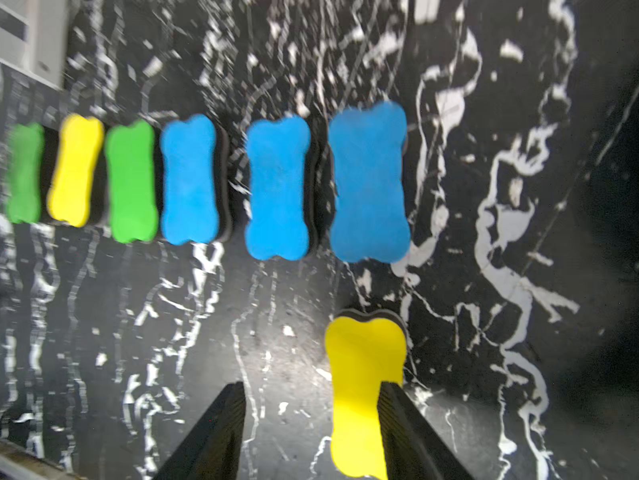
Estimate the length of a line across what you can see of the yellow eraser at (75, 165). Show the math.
True span ≈ 7.1 cm
Endpoints: (65, 221), (84, 118)
Apparent span = √((84 - 65)² + (221 - 118)²) = 105 px
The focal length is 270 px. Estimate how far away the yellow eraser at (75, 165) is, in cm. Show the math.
Depth = focal length · true span / apparent span = 270 · 7.1 / 105 = 18.3 cm
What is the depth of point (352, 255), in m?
0.132
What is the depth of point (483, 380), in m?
0.131
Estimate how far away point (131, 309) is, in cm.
19.8
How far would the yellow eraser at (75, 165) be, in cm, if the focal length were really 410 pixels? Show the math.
Depth = focal length · true span / apparent span = 410 · 7.1 / 105 = 27.7 cm
